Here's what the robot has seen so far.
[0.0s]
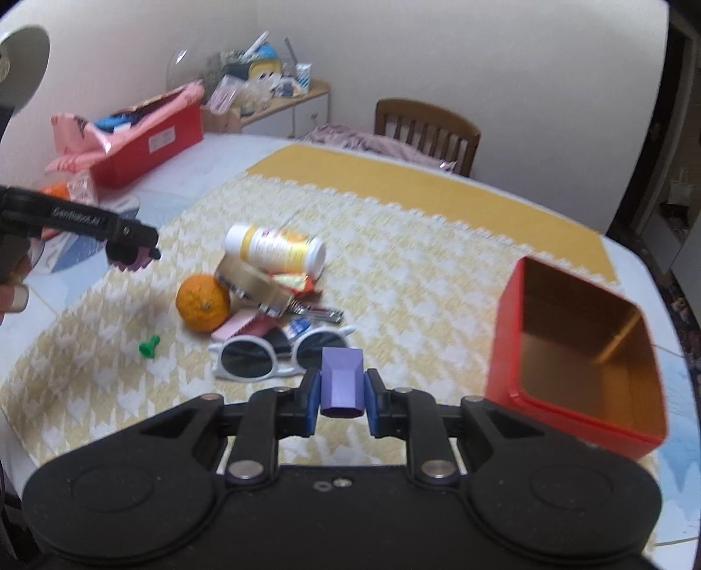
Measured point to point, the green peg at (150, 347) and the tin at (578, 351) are 45.3 cm apart.
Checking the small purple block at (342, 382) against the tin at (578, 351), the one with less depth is the small purple block.
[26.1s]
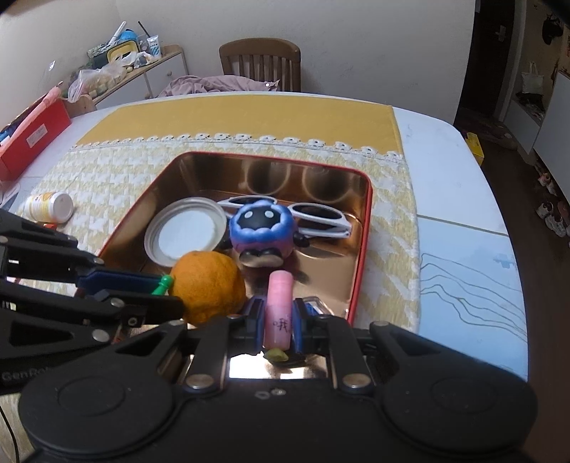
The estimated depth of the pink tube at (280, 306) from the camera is 14.5 cm.
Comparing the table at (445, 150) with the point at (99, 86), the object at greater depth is the point at (99, 86).
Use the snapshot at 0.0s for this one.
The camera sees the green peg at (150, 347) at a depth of 26.6 cm.
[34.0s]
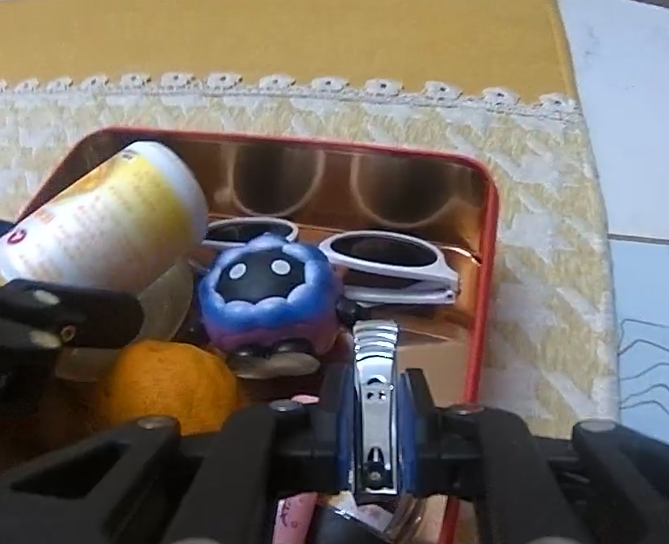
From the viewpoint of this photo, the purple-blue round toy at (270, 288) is 20.0 cm away.
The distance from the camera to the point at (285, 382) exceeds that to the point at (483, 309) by 3.7 cm.
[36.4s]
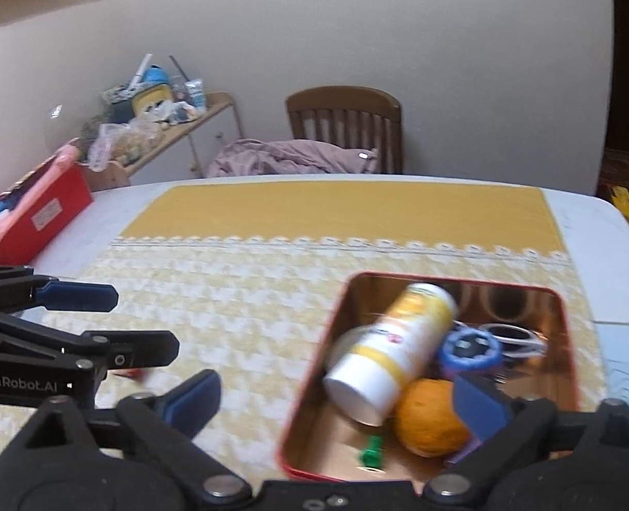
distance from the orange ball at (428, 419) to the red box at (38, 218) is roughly 82.4 cm
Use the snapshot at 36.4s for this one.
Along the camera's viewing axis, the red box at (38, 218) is 66.4 cm out.
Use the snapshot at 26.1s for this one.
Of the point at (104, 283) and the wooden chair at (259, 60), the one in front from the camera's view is the point at (104, 283).
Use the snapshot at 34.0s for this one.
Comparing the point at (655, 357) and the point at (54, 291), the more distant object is the point at (655, 357).
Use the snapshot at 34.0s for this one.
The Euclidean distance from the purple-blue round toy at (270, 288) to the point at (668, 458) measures 14.4 cm.
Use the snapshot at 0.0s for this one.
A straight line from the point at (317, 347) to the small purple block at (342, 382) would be 14.4 cm long.
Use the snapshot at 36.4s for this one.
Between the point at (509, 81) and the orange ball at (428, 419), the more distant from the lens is the point at (509, 81).
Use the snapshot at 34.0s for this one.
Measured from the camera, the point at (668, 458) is 7.6 cm away.
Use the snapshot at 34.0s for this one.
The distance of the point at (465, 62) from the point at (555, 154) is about 10.2 cm.
